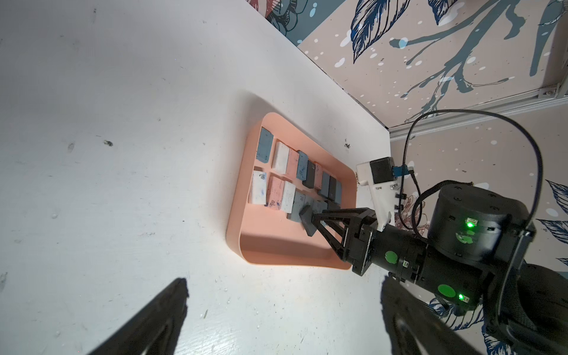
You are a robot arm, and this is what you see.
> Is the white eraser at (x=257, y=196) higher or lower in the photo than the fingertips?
higher
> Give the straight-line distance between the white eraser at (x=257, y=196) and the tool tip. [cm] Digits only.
19.0
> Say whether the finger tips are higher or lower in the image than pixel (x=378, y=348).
higher
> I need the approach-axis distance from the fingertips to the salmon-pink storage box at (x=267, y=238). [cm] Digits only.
16.0
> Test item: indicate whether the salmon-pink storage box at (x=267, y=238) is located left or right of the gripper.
left
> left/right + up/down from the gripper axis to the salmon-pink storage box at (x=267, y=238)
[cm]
left by 2.3, down by 12.5
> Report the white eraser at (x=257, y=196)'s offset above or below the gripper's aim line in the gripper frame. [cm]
down by 6.6
